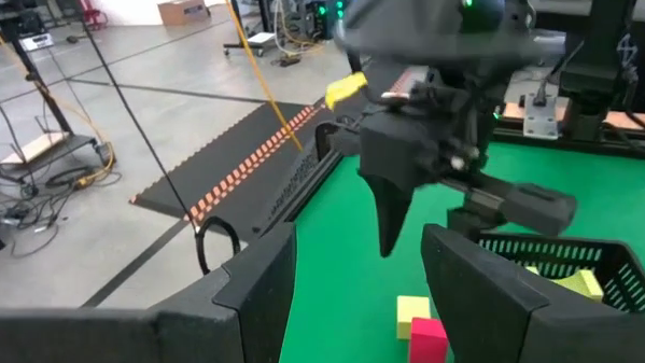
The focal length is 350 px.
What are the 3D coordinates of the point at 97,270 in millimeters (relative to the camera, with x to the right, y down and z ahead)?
(-1044, 414, 1619)

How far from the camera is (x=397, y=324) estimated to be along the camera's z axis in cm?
32.5

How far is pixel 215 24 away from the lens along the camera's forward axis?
5.655 m

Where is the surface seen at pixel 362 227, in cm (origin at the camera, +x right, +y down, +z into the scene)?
(5.3, 6.1, 46.3)

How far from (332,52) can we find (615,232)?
3886 mm

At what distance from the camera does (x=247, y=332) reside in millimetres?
63

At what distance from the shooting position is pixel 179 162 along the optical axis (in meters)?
2.338

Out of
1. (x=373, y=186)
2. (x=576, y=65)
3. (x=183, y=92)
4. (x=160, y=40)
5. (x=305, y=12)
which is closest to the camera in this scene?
(x=373, y=186)

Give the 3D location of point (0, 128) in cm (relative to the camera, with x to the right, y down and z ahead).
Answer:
(-276.0, -45.3, 300.6)

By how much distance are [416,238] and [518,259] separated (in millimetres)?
117

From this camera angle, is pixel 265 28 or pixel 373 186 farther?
pixel 265 28

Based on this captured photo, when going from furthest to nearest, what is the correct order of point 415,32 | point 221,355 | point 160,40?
point 160,40, point 415,32, point 221,355

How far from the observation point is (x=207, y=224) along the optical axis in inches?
56.13

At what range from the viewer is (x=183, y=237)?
67.82 inches

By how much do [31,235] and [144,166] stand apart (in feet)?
2.344

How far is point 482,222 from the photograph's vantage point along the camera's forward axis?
0.746 feet

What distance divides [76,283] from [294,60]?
3007mm

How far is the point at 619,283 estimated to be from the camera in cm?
32.1

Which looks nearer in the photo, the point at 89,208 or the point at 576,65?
the point at 576,65

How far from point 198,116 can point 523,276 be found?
10.153ft

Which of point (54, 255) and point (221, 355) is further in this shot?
point (54, 255)

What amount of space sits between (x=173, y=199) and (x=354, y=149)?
1923mm

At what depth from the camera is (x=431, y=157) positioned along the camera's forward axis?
0.628 ft
